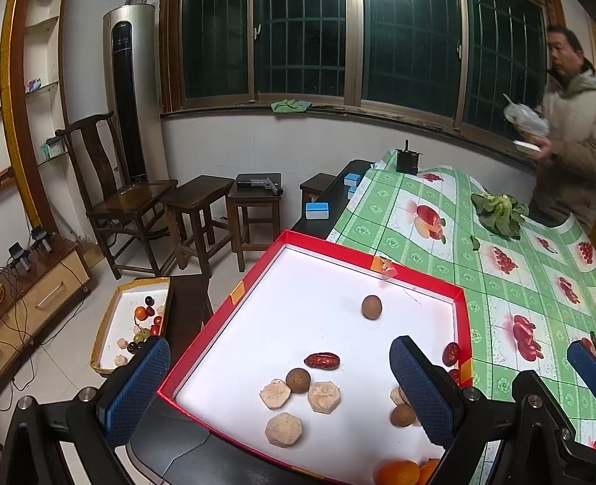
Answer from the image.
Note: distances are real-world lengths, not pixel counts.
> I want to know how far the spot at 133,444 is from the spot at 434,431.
about 22.4 cm
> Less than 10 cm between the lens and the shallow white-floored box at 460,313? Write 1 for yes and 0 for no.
0
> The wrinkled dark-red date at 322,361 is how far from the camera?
about 21.5 cm
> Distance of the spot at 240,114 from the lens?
about 145.8 cm
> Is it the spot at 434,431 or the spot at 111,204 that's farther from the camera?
the spot at 111,204
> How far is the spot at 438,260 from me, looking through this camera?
about 39.2 cm
